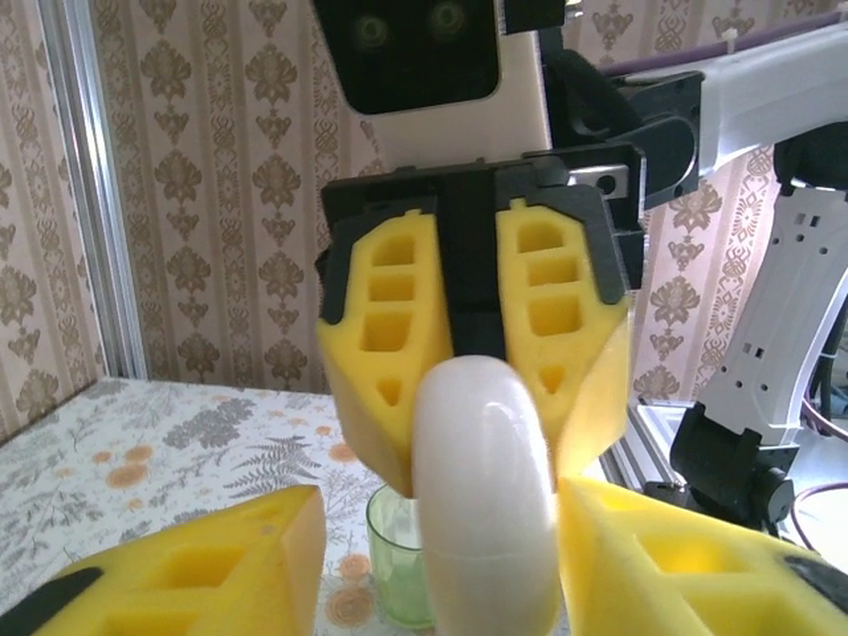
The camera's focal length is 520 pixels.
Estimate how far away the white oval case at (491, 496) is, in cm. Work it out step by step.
Actual size: about 2.0 cm
Edges: (416, 501), (552, 493)
Apparent size = sqrt((552 - 416)^2 + (501 - 493)^2) = 136 px
Depth = focal length * actual size / apparent size = 520 * 2.0 / 136 = 7.6 cm
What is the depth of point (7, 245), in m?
0.606
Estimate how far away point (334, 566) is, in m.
0.456
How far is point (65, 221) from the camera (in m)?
0.691
